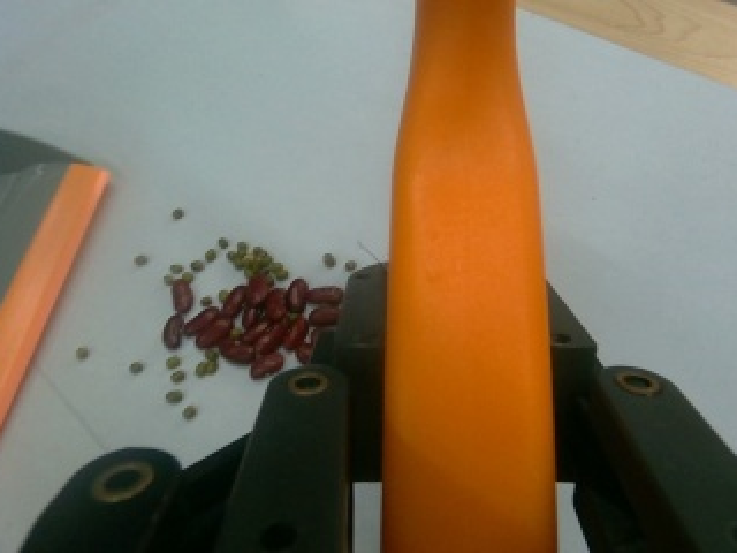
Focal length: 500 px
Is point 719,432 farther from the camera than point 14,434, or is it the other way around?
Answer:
point 14,434
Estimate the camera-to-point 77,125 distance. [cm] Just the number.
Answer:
27.5
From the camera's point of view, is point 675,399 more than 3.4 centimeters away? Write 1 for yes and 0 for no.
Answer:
1
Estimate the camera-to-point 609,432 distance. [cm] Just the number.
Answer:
6.5
